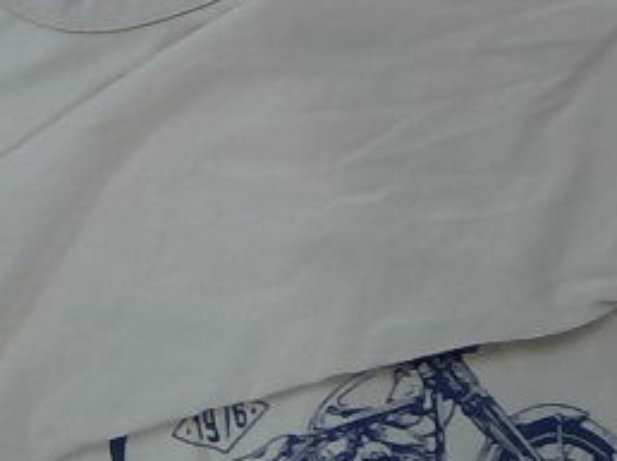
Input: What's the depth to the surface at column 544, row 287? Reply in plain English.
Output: Approximately 34.8 cm.
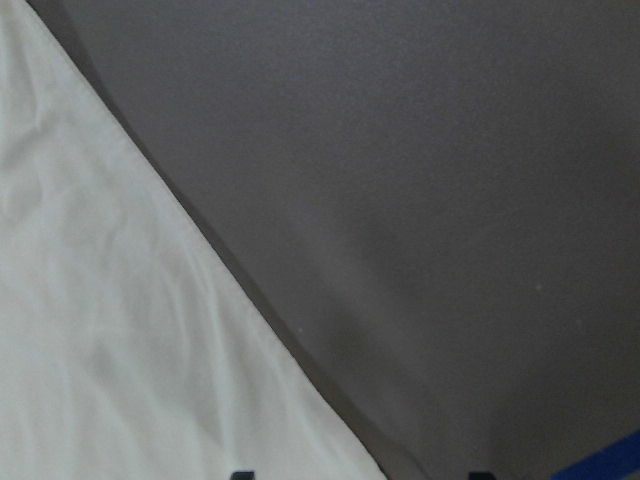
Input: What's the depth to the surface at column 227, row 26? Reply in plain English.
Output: Approximately 17.6 cm.
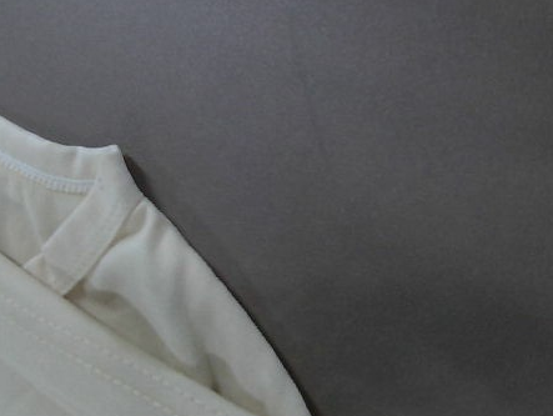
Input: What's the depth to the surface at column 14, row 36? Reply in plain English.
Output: Approximately 21.2 cm.
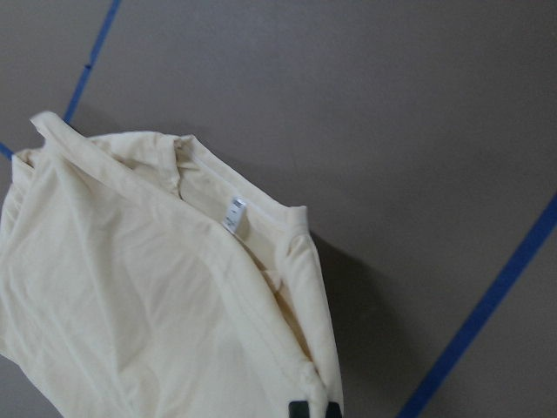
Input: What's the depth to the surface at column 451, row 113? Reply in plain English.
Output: Approximately 26.4 cm.
